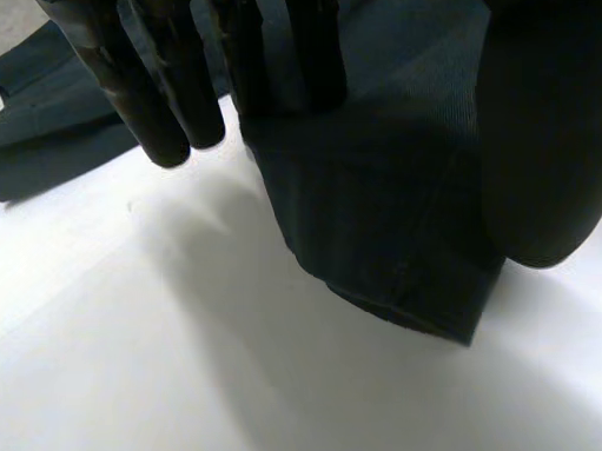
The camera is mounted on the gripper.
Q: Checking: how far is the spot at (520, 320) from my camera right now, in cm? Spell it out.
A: Twelve centimetres.
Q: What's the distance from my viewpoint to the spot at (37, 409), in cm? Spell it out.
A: Sixteen centimetres.
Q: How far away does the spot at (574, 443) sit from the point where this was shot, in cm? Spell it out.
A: Ten centimetres.
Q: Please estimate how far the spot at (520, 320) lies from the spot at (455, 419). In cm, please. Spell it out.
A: Three centimetres.
